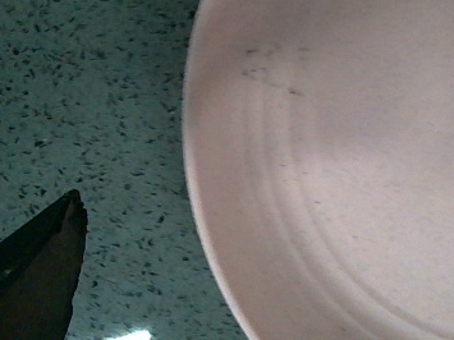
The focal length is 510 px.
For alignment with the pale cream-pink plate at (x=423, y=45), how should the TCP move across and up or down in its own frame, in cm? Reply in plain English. In the plane at right angles to the fingers, the tool must move to align with the pale cream-pink plate by 4.7cm to the right and 0.4cm up.
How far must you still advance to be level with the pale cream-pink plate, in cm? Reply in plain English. The pale cream-pink plate lies ahead of the gripper tips, along the gripper axis, by 7.3cm.
